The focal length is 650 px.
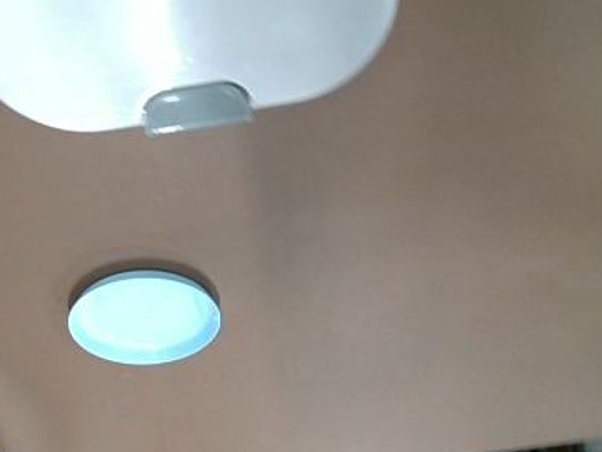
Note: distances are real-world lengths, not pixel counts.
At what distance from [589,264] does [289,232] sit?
403 millimetres

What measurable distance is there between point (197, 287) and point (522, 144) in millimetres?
384

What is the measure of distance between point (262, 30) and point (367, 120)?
277 millimetres

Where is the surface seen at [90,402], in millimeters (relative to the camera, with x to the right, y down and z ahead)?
(-318, 268, 940)

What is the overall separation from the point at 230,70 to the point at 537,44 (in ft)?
1.101

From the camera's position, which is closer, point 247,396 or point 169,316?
point 169,316

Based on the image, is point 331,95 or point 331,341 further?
point 331,341

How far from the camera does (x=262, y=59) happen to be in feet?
1.214

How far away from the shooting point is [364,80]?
58.6 centimetres

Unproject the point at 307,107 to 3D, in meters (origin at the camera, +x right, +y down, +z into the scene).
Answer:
(0.005, -0.107, 0.597)

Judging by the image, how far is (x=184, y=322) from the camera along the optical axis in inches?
31.71

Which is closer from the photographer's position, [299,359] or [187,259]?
[187,259]

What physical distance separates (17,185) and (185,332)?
1.014 ft

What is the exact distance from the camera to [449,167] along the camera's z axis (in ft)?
2.252

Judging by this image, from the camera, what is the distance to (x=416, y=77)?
1.946 ft

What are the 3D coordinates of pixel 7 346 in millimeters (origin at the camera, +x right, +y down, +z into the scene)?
(-381, 156, 796)

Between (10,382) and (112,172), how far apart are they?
438mm

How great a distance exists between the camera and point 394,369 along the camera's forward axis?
0.996 metres

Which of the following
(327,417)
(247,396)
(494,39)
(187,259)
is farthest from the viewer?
(327,417)

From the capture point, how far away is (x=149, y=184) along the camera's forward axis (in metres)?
0.632

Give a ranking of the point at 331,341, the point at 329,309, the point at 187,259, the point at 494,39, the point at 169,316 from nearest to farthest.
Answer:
1. the point at 494,39
2. the point at 187,259
3. the point at 169,316
4. the point at 329,309
5. the point at 331,341

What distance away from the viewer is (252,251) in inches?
28.87

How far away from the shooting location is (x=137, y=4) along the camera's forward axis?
332 mm
